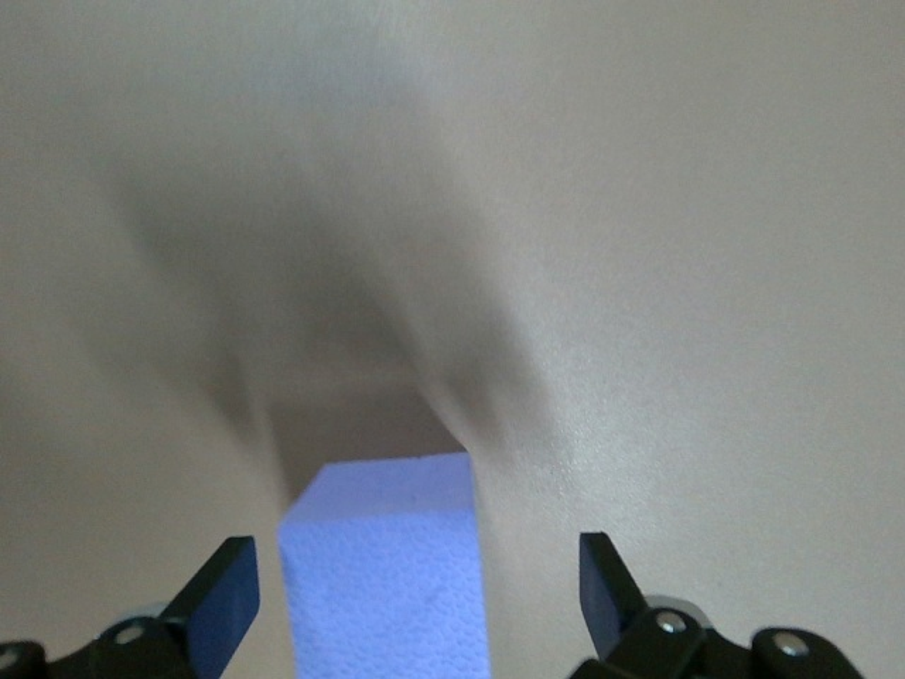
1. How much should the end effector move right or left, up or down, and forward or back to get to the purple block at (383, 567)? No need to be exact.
1 centimeter left, then 0 centimeters down, then 1 centimeter back.
